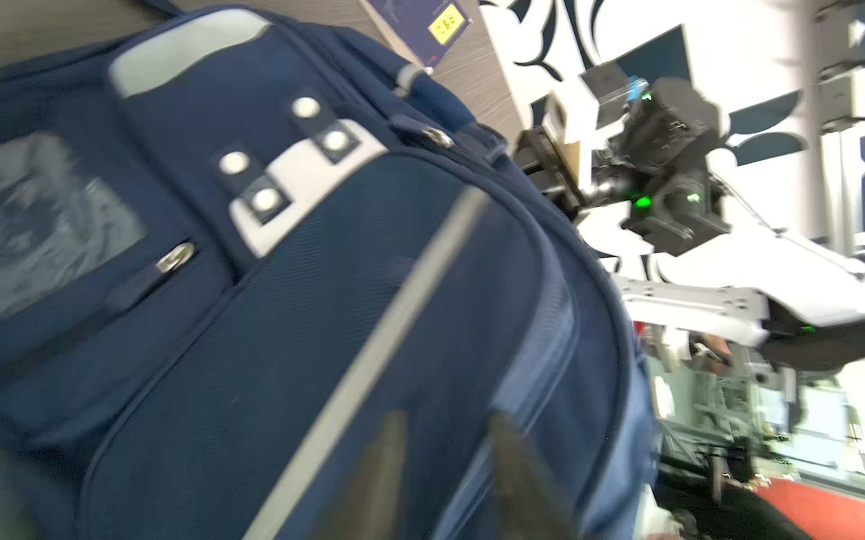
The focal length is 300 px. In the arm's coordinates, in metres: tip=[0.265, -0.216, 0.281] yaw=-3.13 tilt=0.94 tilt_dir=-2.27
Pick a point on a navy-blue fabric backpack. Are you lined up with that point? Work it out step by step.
Navy-blue fabric backpack: at (302, 291)
Where the gripper would land if lowered vertically: (438, 434)
Error right in the picture ~ -0.019 m
Error up in the picture ~ 0.046 m
Picture right, in the arm's axes = (cos(yaw), sin(yaw)) = (cos(-3.13), sin(-3.13)) = (-1.000, -0.012)
Picture up, in the arm's axes = (-sin(yaw), cos(yaw)) = (0.012, -1.000)
Move = error right * picture right + error up * picture up = -0.019 * (-1.000, -0.012) + 0.046 * (0.012, -1.000) = (0.020, -0.046) m
Goal = tip + move = (0.265, -0.216) + (0.020, -0.046) = (0.285, -0.262) m
Length of the move = sqrt(0.020**2 + (-0.046)**2) = 0.050 m
Lined up (within 0.02 m)? 0.050 >= 0.02, so no
